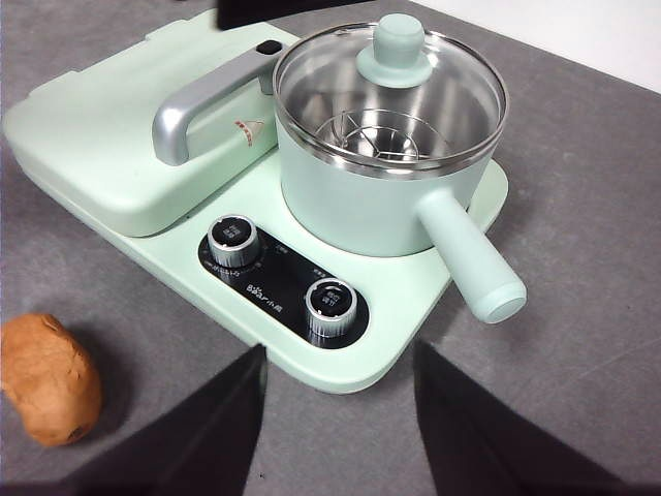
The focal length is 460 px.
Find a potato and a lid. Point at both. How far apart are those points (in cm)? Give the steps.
Potato: pixel (52, 382), depth ≈ 28.0 cm
Lid: pixel (407, 82), depth ≈ 28.6 cm
Gap across the image ≈ 28.1 cm
Depth gap = 28.6 − 28.0 = 0.6 cm
Distance = √(gap across the image² + depth gap²) = √(28.1² + 0.6²) = 28.1 cm
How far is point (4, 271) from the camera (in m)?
0.378
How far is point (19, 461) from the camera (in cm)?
29.4
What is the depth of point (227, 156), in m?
0.360
